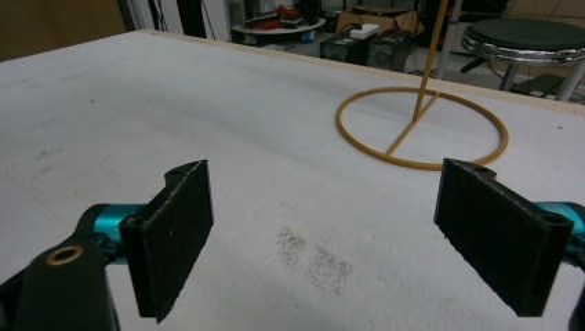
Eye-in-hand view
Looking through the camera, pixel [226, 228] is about 19 centimetres away.
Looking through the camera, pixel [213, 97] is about 36 centimetres away.
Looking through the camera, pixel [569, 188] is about 21 centimetres away.
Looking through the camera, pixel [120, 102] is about 36 centimetres away.
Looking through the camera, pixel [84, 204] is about 22 centimetres away.
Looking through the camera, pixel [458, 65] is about 208 centimetres away.
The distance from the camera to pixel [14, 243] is 19 centimetres.
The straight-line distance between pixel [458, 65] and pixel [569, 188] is 224 centimetres.
